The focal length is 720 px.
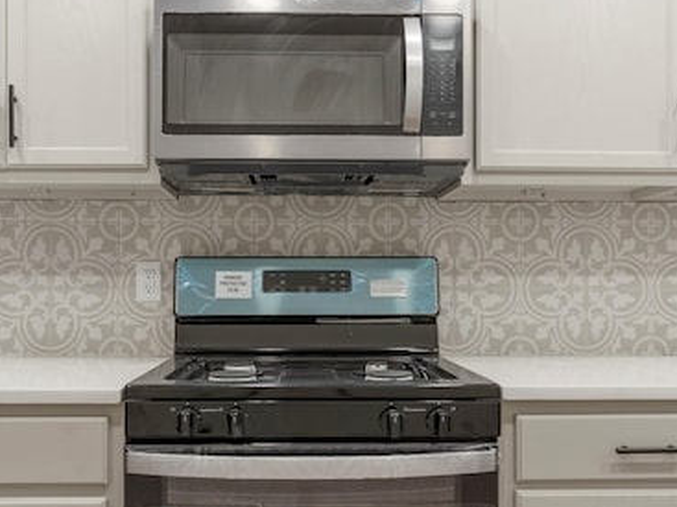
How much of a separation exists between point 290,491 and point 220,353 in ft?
2.15

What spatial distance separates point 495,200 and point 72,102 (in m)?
1.25

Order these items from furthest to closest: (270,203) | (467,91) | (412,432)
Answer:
(270,203)
(467,91)
(412,432)

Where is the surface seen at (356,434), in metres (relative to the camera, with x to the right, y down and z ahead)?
(0.04, 0.39, 1.54)

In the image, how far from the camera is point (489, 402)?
1.58 metres

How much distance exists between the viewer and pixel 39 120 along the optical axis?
5.97ft

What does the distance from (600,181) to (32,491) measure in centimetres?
158

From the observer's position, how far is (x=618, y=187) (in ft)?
6.47

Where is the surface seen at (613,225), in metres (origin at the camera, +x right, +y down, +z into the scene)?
(0.85, -0.08, 2.27)

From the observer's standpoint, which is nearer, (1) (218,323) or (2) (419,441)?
(2) (419,441)

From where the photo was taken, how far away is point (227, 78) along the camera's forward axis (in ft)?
5.81

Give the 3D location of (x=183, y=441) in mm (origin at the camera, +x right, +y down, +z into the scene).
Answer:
(-335, 406, 1517)

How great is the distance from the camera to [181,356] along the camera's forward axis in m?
2.05

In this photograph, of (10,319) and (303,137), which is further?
(10,319)

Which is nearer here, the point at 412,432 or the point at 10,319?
the point at 412,432

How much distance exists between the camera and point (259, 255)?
2.17m

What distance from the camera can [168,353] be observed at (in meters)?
2.17

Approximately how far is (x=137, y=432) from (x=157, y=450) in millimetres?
61

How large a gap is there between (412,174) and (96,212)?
971mm

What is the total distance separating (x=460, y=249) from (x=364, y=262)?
315mm

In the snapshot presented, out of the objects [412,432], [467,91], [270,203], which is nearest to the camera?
[412,432]

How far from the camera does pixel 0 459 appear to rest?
150cm

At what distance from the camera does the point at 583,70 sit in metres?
1.92
